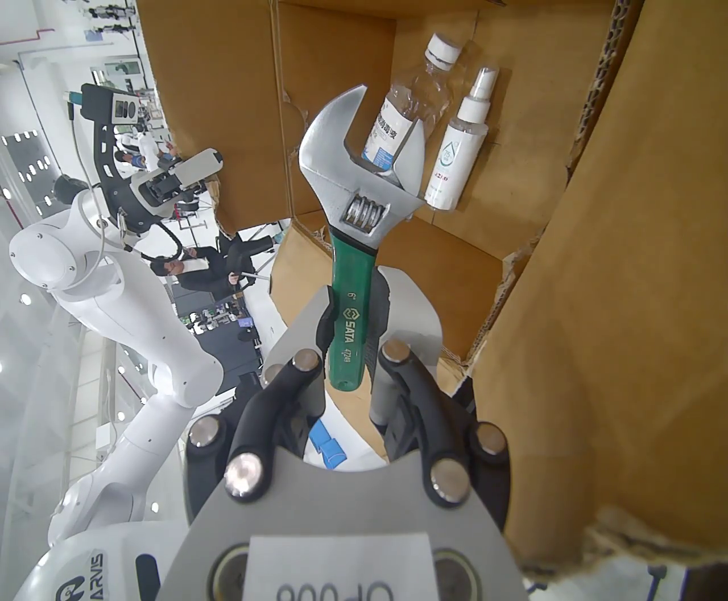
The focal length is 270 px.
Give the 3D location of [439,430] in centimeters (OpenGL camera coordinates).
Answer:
(2.1, -3.4, -6.5)

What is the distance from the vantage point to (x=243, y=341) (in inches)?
213.53

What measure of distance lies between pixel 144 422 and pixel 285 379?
55.6 centimetres

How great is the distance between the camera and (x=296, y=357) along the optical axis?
85mm

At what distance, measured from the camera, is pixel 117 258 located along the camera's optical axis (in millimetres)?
356

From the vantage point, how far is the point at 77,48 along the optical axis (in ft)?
13.014

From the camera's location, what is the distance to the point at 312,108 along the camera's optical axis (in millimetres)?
316

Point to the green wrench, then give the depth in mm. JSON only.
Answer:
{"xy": [352, 268], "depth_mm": 118}

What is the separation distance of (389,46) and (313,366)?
1.352ft

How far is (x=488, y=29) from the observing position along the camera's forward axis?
9.30 inches

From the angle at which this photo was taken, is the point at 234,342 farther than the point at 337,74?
Yes

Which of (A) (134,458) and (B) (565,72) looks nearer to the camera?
(B) (565,72)

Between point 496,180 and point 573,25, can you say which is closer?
point 573,25

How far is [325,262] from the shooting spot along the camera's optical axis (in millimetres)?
308

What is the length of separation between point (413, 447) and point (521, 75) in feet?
1.029

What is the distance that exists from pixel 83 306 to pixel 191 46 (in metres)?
0.354

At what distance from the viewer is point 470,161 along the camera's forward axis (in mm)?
281

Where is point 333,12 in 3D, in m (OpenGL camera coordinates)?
(-0.021, 0.296, -0.272)
